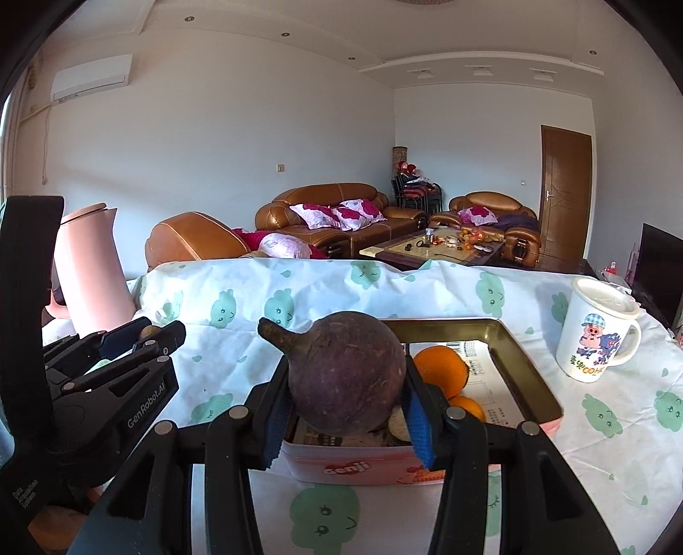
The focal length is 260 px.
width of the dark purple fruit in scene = 1.6 in
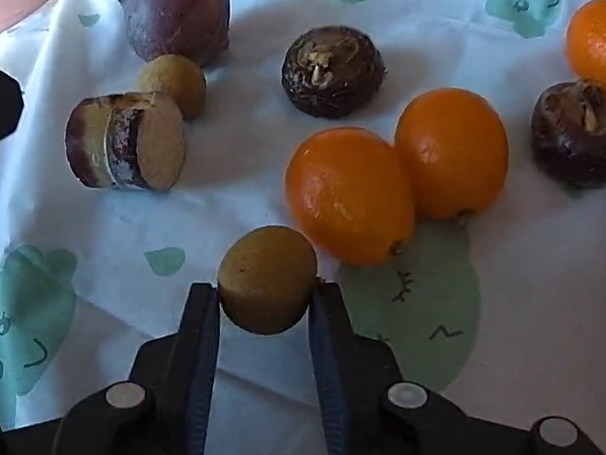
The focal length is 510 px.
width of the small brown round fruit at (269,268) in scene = 0.9 in
